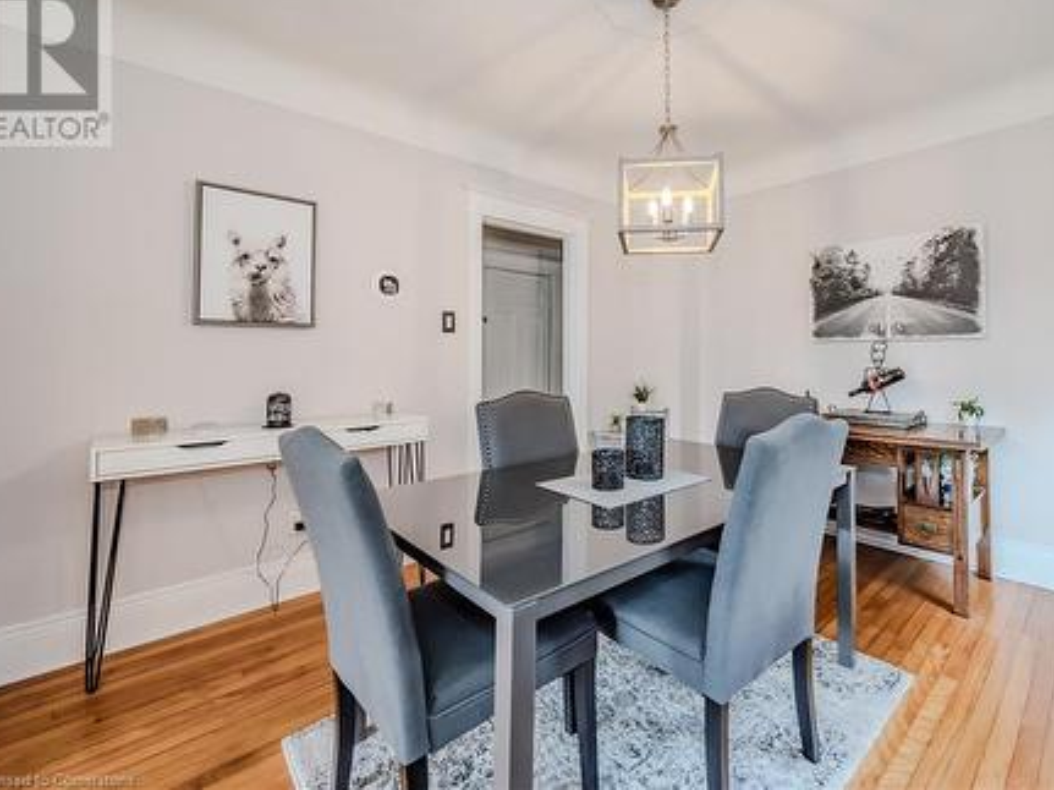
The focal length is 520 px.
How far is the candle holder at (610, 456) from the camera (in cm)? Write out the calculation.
Edge pixels: (607, 430), (608, 490)
True size ≈ 18.4 cm
Apparent size = √((608 - 607)² + (490 - 430)²) = 60 px
Distance from the camera = focal length × true size / apparent size = 520 × 18.4 / 60 = 159.5 cm
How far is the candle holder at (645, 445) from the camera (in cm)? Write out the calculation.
Edge pixels: (645, 410), (645, 480)
True size ≈ 23.0 cm
Apparent size = 480 - 410 = 70 px
Distance from the camera = focal length × true size / apparent size = 520 × 23.0 / 70 = 170.9 cm
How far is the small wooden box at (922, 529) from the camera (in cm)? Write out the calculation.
Edge pixels: (898, 529), (954, 529)
True size ≈ 26.5 cm
Apparent size = 954 - 898 = 56 px
Distance from the camera = focal length × true size / apparent size = 520 × 26.5 / 56 = 246.1 cm
